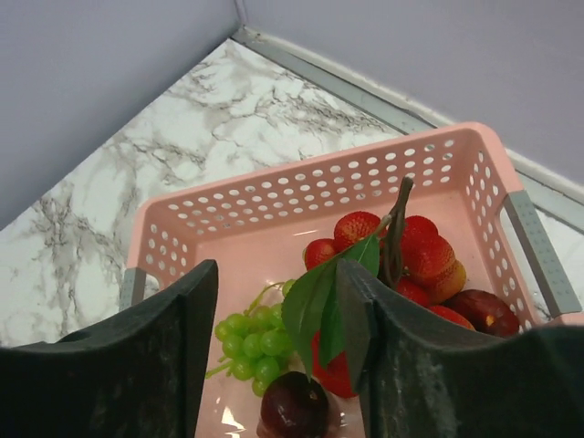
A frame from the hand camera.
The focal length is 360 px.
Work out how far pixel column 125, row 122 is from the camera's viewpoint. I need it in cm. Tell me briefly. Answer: The distance from the camera to pixel column 125, row 122 is 55cm.
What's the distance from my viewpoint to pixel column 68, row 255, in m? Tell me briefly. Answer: The camera is separated from pixel column 68, row 255 by 0.43m.
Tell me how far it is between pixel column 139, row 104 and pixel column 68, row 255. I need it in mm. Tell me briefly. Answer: The distance separating pixel column 139, row 104 and pixel column 68, row 255 is roughly 250mm.
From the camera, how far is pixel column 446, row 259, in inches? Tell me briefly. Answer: The z-distance from the camera to pixel column 446, row 259 is 10in.
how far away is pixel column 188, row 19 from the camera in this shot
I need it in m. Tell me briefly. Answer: The camera sees pixel column 188, row 19 at a depth of 0.52m.
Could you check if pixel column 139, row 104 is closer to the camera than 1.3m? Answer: yes
